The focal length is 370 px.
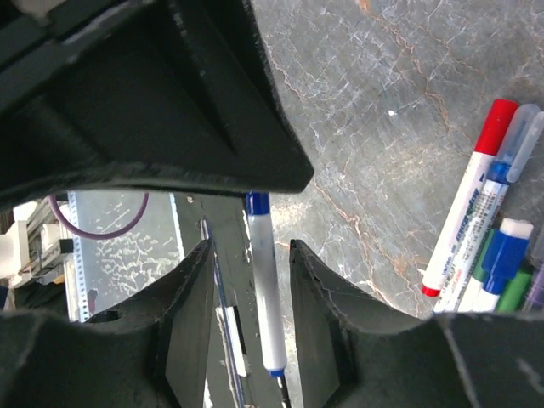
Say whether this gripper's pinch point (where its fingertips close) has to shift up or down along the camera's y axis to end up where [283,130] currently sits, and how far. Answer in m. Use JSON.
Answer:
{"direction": "up", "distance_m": 0.043}

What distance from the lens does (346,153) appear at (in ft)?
0.935

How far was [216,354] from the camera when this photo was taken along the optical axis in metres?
0.393

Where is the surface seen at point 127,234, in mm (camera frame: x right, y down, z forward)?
(-218, 45, 542)

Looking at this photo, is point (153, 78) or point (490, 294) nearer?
point (153, 78)

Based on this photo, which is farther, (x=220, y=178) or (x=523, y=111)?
(x=523, y=111)

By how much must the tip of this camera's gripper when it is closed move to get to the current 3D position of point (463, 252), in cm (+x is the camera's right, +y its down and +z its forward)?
(12.0, 1.1, 6.9)

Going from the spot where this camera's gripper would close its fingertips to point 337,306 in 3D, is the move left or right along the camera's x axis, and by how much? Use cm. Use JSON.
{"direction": "right", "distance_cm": 2.2}

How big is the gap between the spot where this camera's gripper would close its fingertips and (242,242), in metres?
0.220

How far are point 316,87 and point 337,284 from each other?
0.238 meters

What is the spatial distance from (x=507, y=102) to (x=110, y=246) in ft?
1.835

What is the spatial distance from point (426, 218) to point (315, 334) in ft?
0.618

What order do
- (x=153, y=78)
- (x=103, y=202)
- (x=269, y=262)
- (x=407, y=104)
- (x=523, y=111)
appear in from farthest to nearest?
(x=103, y=202) → (x=407, y=104) → (x=523, y=111) → (x=269, y=262) → (x=153, y=78)

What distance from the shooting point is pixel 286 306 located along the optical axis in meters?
0.330

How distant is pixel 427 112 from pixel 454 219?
0.236ft

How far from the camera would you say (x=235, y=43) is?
109mm

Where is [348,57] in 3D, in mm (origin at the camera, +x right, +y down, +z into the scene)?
(58, -112, 283)

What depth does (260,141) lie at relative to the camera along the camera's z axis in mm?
120

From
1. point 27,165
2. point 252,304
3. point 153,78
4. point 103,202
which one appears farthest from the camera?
point 103,202

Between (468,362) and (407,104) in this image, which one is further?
(407,104)

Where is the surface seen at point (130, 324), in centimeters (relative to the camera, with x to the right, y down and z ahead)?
(-2.6, 2.2, 6.6)

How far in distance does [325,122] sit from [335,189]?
0.054 meters

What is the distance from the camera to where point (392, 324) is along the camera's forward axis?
6.9 cm

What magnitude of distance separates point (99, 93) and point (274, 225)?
0.863ft

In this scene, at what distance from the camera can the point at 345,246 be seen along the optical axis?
0.940ft

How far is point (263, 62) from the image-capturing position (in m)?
0.112

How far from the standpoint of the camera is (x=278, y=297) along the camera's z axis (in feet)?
0.480
